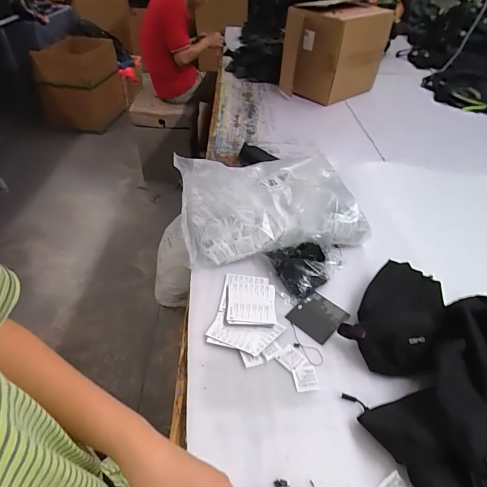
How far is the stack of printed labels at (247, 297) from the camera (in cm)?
68.9
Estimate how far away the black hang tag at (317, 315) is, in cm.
67.5
